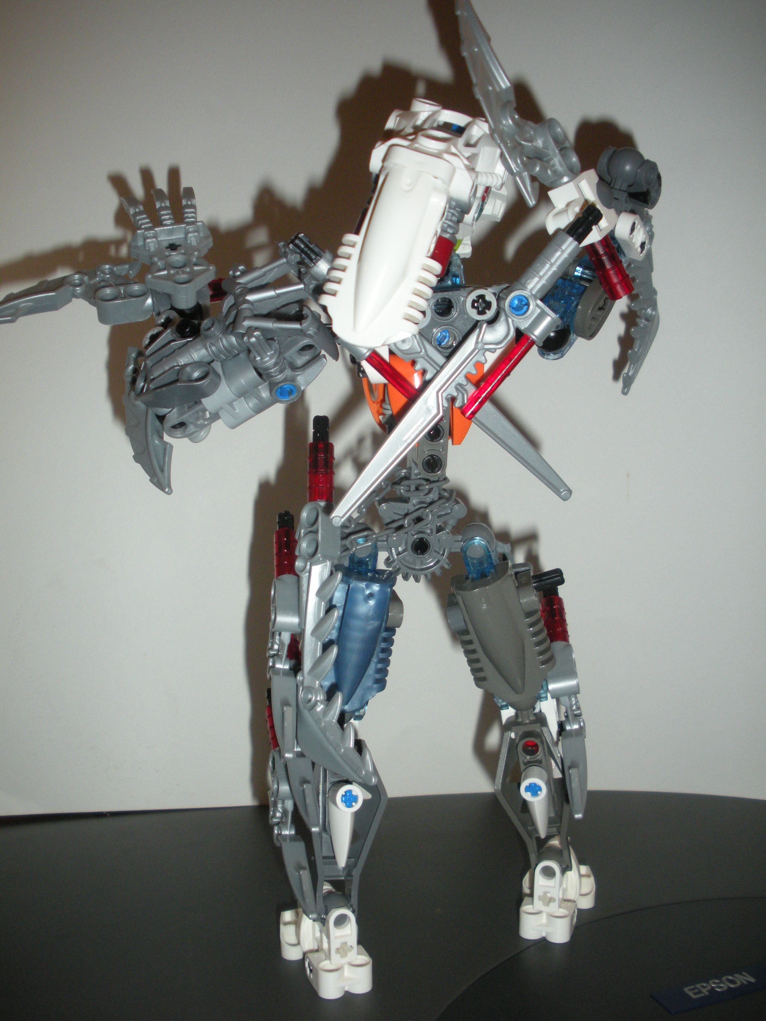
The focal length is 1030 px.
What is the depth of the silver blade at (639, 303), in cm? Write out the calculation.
Edges: (648, 214), (623, 393)
Physical span: about 5.1 cm
Apparent span = sqrt((648 - 623)^2 + (393 - 214)^2) = 181 px
Distance = focal length * physical span / apparent span = 1030 * 5.1 / 181 = 29.0 cm
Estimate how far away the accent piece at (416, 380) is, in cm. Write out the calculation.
Edges: (357, 368), (479, 381)
Physical span: about 3.2 cm
Apparent span = sqrt((479 - 357)^2 + (381 - 368)^2) = 123 px
Distance = focal length * physical span / apparent span = 1030 * 3.2 / 123 = 26.8 cm
